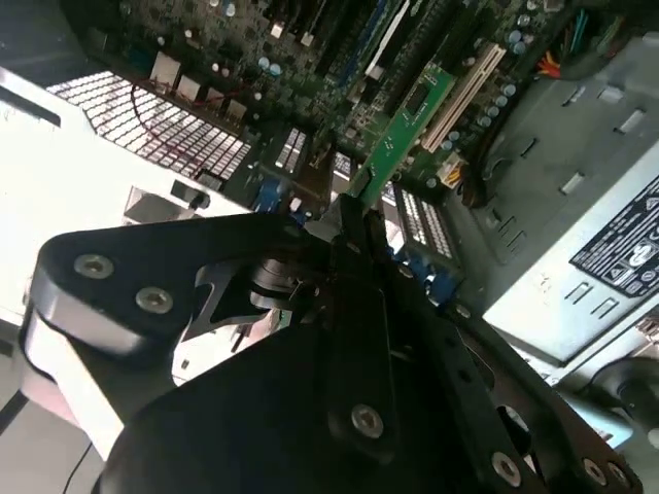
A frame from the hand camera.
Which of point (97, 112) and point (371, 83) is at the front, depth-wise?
point (97, 112)
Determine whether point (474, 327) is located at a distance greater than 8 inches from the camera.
no
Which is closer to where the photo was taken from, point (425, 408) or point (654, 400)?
point (425, 408)
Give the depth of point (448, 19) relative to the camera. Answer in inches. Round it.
11 inches
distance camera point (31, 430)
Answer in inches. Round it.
56 inches
